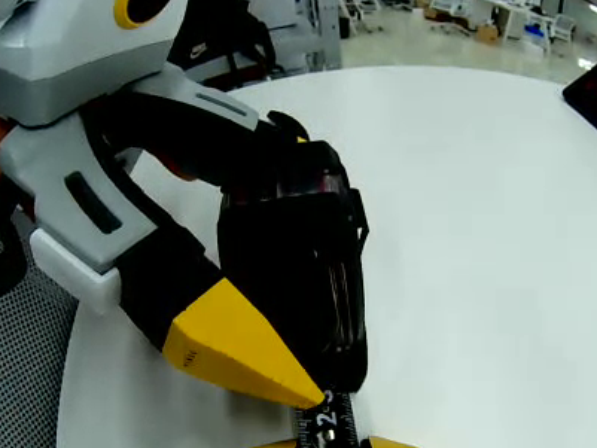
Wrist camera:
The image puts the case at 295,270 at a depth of 11.1 centimetres.
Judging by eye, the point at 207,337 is 8.4 centimetres from the camera.
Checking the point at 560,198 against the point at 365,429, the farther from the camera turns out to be the point at 560,198.
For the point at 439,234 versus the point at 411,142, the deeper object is the point at 411,142.
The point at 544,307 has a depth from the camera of 13.7 centimetres.
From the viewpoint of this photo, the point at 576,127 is 27.1 centimetres away.
